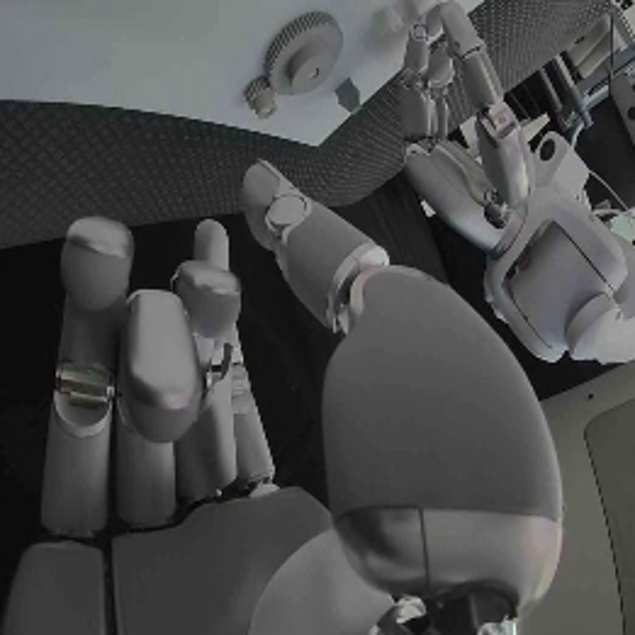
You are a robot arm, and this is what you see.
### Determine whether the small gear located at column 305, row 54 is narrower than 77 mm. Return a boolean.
True

